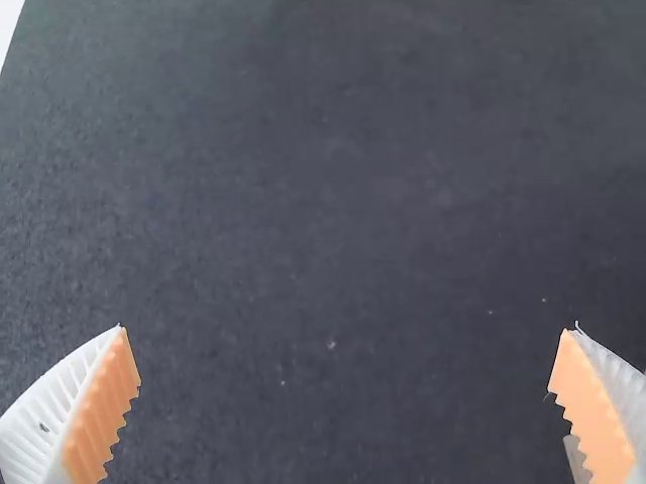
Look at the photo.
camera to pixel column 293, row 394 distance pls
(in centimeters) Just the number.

30.7

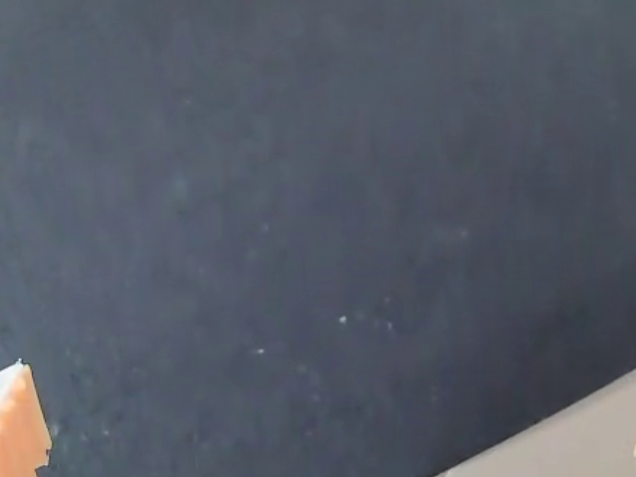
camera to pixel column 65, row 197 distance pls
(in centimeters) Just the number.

34.5

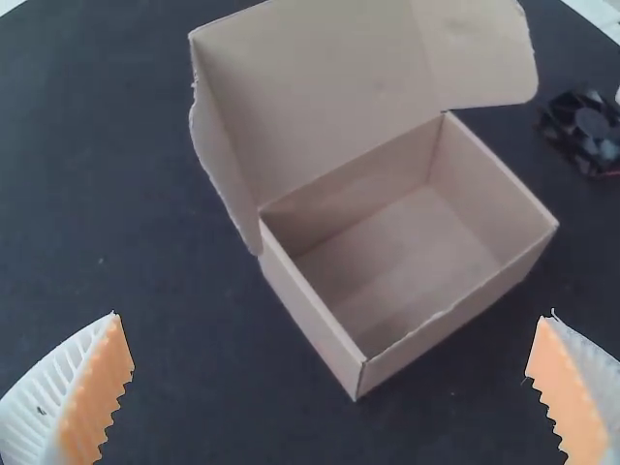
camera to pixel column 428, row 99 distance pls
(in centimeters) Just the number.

39.0

